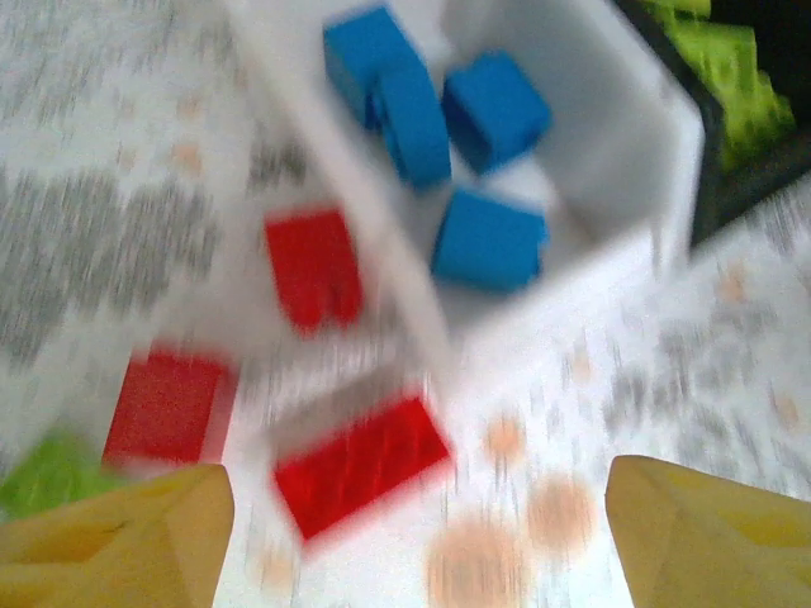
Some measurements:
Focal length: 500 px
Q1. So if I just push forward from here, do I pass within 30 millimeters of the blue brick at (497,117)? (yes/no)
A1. No

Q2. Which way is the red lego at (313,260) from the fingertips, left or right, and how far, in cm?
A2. Left: 3.9 centimeters

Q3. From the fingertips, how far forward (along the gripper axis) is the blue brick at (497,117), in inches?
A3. 6.0 inches

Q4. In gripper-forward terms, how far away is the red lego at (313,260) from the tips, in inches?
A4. 4.2 inches

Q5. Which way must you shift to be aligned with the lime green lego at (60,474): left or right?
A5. Left

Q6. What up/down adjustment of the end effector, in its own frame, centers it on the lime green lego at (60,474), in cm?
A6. Down: 6.1 centimeters

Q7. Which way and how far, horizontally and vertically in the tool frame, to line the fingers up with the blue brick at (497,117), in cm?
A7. Right: 3.5 centimeters and up: 5.2 centimeters

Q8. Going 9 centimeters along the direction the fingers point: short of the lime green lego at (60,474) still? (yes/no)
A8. No

